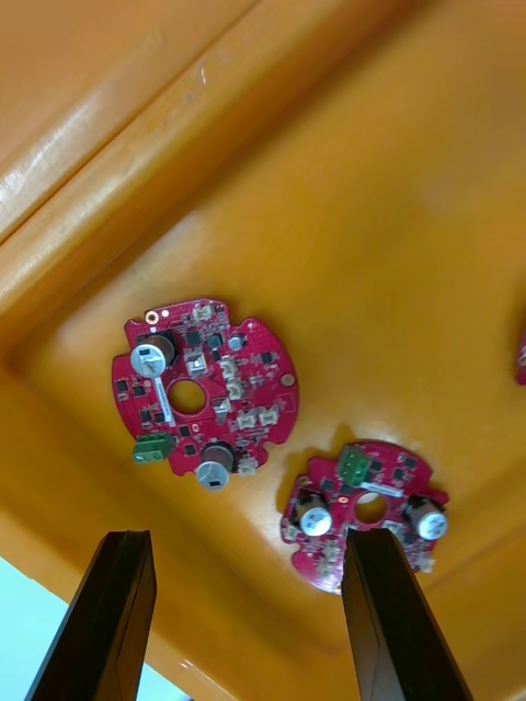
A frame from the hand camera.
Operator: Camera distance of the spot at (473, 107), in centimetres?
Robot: Maybe 18.6 centimetres.
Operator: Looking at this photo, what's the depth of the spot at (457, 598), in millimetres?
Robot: Roughly 258 millimetres from the viewpoint.
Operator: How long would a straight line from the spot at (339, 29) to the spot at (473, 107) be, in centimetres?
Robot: Around 8.4 centimetres, point to point.
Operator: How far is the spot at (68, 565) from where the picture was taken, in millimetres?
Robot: That's 168 millimetres.
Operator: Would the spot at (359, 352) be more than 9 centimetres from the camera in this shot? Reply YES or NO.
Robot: YES
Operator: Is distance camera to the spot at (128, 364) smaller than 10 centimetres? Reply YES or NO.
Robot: NO
